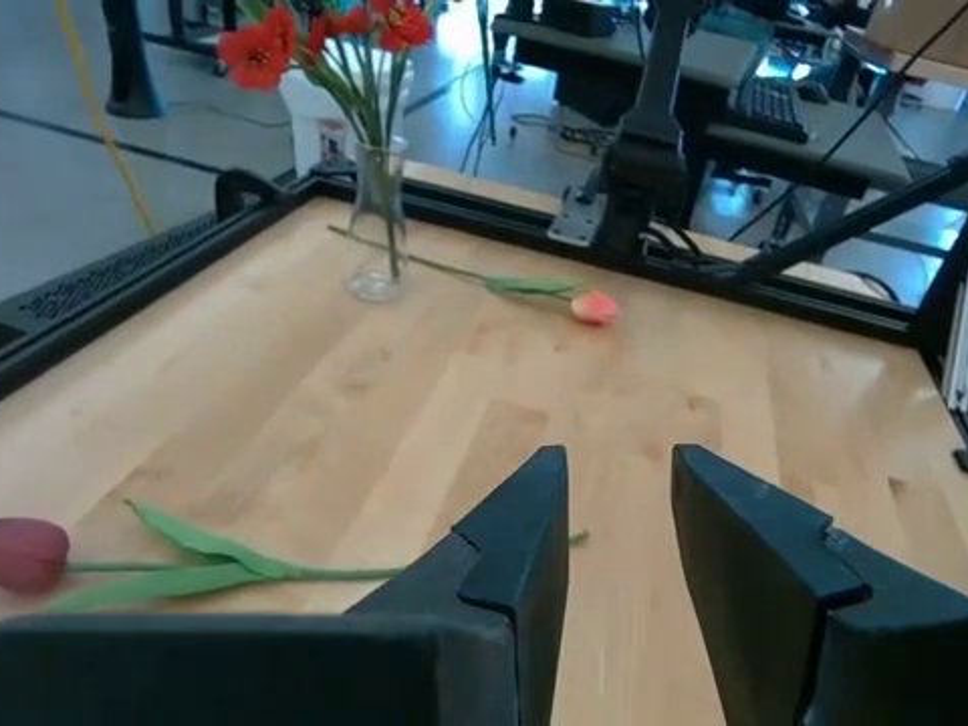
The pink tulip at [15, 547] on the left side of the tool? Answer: Yes.
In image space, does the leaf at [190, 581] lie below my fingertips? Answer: Yes.
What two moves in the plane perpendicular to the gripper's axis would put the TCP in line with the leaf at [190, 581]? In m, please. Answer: 0.207 m left; 0.171 m down.
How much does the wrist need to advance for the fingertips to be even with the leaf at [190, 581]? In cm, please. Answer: 19.1 cm.
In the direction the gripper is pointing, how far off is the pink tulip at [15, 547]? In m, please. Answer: 0.176 m.
